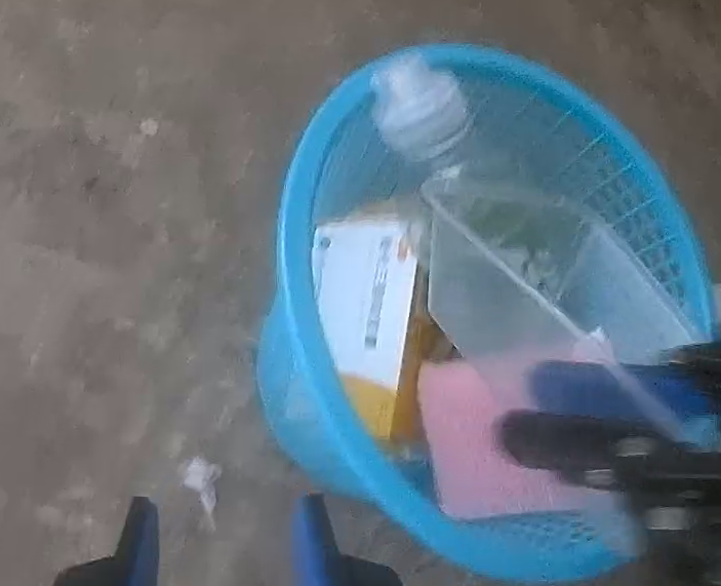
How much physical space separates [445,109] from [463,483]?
18.2 cm

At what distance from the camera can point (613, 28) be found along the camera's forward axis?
77.7 centimetres

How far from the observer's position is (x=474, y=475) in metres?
0.306

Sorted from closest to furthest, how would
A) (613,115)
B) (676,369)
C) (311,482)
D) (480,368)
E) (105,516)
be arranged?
(676,369) < (480,368) < (105,516) < (311,482) < (613,115)

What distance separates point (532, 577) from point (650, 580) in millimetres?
407

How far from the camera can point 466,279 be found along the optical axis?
1.003 feet

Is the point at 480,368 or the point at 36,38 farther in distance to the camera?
the point at 36,38

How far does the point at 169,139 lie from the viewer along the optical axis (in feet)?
1.513

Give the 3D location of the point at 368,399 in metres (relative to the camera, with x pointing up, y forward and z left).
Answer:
(-0.055, 0.325, -0.005)

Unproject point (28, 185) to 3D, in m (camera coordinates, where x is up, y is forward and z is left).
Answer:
(0.084, 0.406, 0.235)

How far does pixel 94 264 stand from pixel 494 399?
280 mm

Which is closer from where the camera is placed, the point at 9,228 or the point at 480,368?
the point at 480,368

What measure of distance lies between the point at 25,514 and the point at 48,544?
2.5 centimetres

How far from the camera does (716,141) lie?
2.656 feet

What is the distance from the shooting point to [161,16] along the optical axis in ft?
1.622

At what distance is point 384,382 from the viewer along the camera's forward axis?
12.72 inches

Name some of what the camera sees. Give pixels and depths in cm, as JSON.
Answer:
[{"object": "paper scrap", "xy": [200, 479], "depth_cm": 39.4}]

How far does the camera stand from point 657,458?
0.150 meters
